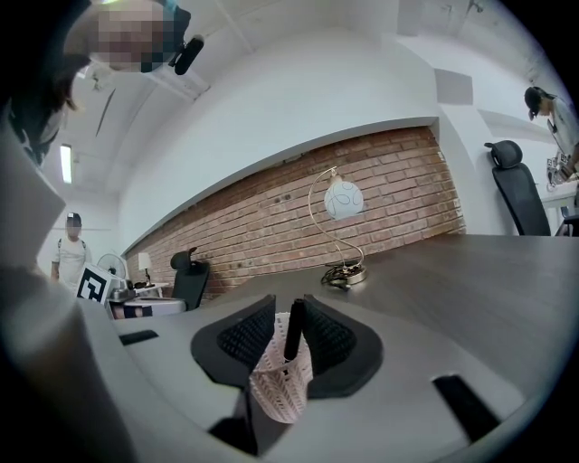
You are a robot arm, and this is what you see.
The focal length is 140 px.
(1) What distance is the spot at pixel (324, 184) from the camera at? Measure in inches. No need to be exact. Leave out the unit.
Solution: 31
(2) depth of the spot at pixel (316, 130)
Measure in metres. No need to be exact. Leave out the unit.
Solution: 0.65
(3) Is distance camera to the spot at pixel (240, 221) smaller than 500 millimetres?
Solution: No.
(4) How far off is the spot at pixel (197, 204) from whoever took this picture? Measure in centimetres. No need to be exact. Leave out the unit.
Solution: 111
